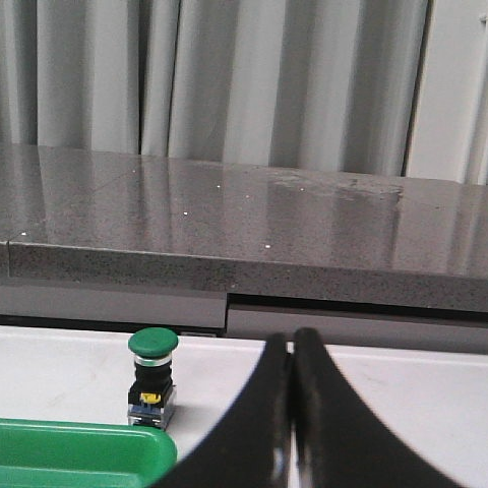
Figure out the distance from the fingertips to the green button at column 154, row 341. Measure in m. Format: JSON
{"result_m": 0.308}
